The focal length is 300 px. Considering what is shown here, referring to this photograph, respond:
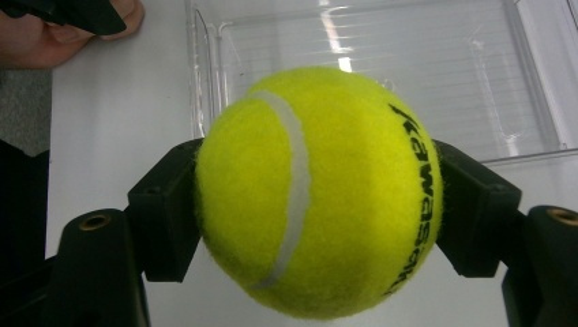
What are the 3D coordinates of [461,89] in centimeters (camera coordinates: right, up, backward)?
(14.1, 6.0, -24.0)

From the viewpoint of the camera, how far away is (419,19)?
0.253m

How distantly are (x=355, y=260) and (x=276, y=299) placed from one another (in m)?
0.023

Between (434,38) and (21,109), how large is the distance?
4.225 feet

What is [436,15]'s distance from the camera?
25.3cm

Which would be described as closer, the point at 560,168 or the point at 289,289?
the point at 289,289

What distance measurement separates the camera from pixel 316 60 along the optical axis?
24.7 centimetres

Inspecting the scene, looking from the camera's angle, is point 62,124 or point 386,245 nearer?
point 386,245

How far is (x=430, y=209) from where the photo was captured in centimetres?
7.1

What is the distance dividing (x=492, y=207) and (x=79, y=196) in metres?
0.261

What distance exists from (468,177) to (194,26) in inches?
9.86

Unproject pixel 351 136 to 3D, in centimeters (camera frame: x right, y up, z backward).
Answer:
(1.4, 0.6, -6.6)

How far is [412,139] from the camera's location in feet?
0.231

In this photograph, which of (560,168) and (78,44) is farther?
(78,44)

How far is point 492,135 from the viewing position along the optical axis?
230 mm

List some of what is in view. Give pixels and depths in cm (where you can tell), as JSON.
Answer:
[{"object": "clear plastic tray", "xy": [382, 75]}, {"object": "yellow tennis ball", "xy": [321, 191], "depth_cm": 6.4}]

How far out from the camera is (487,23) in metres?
0.251

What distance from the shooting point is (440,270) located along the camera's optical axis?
0.684ft
